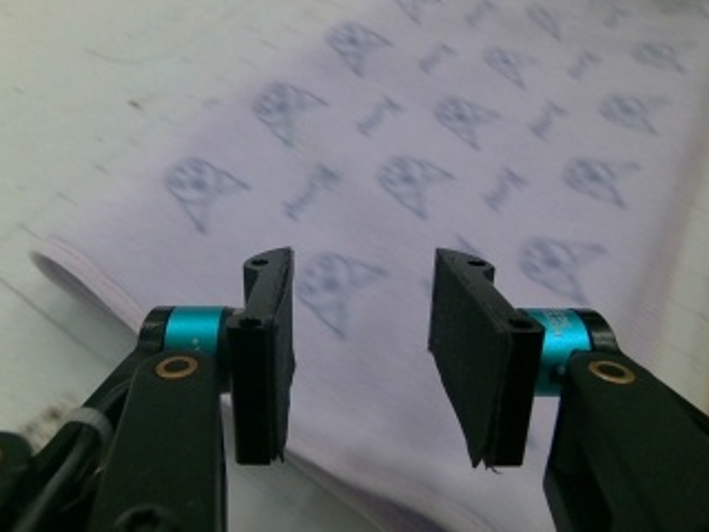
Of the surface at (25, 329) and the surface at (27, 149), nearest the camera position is the surface at (25, 329).
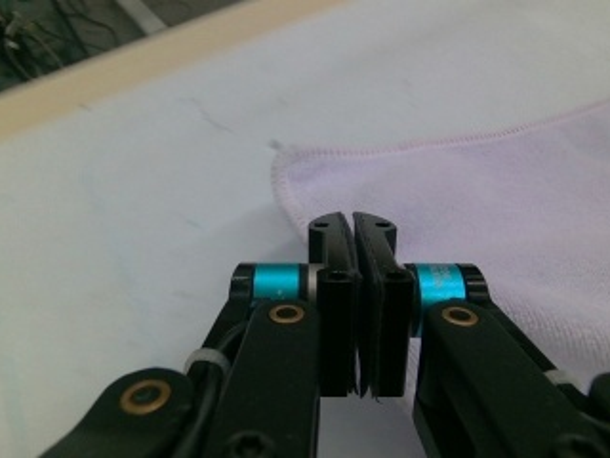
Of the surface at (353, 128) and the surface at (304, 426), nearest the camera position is the surface at (304, 426).
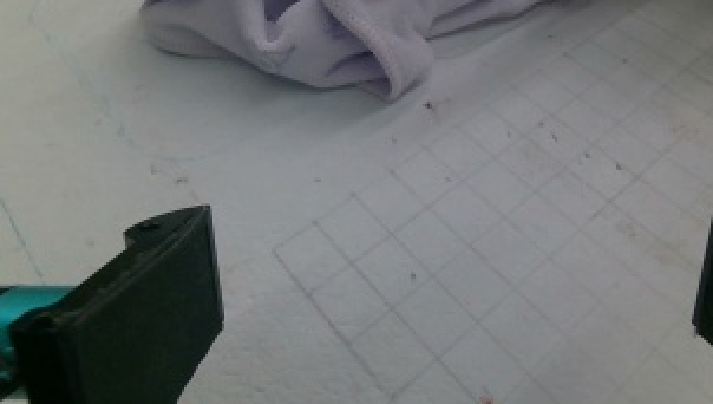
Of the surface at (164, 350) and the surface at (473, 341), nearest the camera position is the surface at (164, 350).
